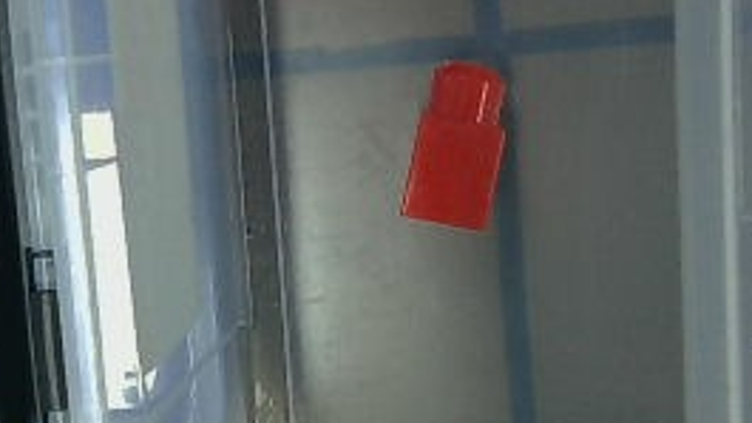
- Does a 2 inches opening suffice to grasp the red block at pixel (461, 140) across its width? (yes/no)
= yes
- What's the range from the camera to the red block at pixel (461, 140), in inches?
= 18.4
